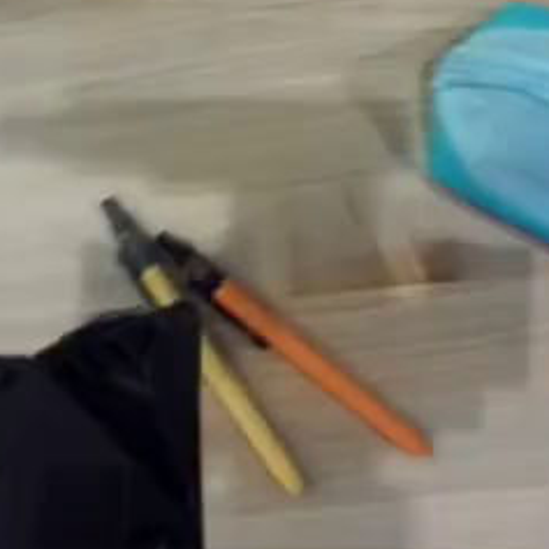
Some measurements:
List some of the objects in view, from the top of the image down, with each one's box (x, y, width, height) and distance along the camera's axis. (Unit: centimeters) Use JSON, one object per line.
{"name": "yellow pen", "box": [102, 197, 204, 299], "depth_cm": 34.5}
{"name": "orange pen", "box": [155, 232, 278, 224], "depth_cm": 34.4}

